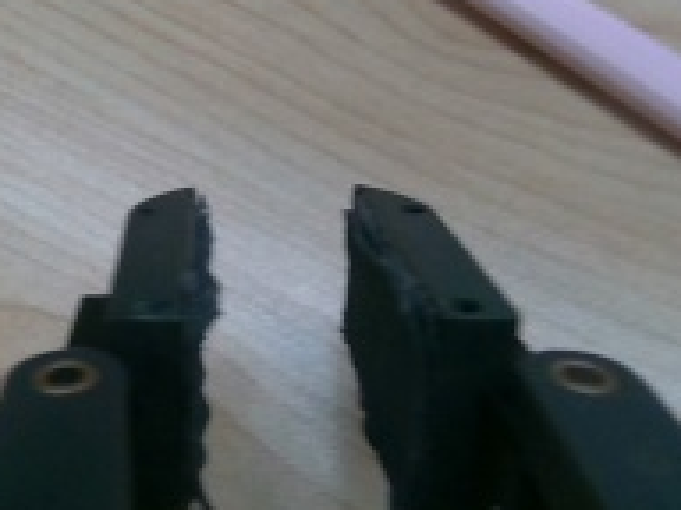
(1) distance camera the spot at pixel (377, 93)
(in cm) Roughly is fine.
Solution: 15cm, roughly.
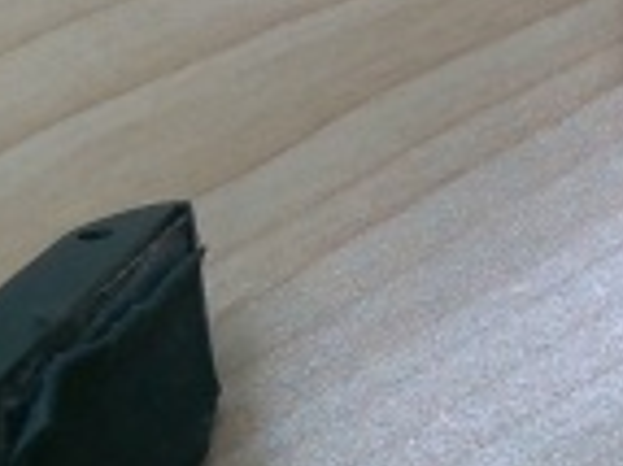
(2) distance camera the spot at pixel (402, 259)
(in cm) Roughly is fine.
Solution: 11cm, roughly.
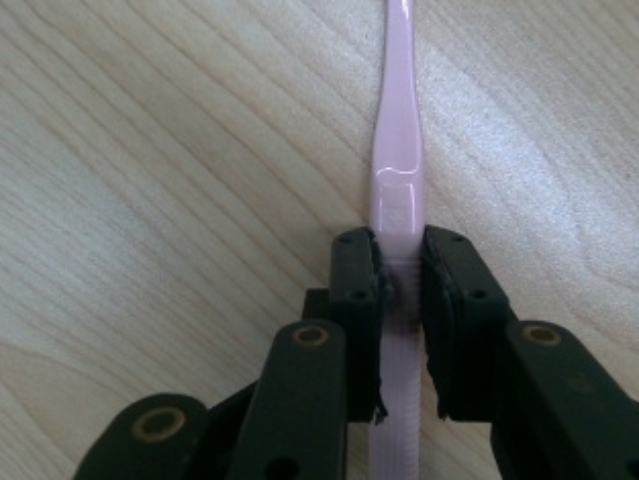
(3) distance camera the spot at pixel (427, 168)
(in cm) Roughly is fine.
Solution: 10cm, roughly.
